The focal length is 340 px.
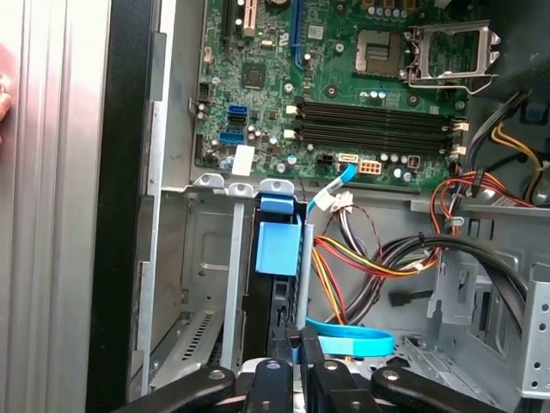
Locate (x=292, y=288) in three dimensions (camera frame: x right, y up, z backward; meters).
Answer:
(0.009, -0.042, -0.182)

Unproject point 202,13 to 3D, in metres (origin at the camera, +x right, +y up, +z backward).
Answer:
(-0.065, 0.177, -0.302)

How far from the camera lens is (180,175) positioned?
0.925ft

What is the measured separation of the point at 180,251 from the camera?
0.315m

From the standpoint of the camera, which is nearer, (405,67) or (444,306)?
(444,306)

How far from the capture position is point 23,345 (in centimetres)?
33.6

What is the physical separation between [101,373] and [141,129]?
0.379 ft

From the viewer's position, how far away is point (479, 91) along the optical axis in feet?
0.995

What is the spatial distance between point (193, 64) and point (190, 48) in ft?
0.047

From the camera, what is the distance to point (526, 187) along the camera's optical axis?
32.1 cm

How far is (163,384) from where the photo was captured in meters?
0.191

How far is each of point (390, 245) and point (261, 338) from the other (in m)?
0.155

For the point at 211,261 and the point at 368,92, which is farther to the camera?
the point at 211,261

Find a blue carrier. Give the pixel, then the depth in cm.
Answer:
(279,245), 17.3 cm

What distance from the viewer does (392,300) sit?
1.085 feet

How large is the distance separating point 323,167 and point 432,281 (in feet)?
0.507

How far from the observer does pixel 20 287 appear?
1.091ft
